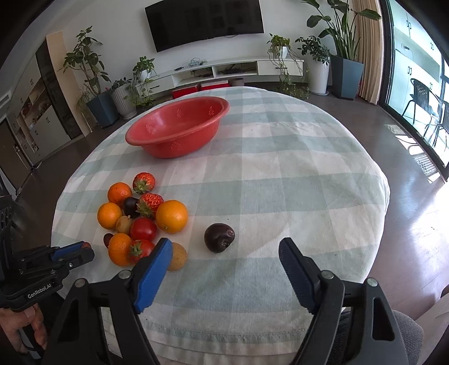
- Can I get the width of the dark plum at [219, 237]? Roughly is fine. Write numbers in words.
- three centimetres
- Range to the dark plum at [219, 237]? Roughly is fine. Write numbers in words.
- sixteen centimetres
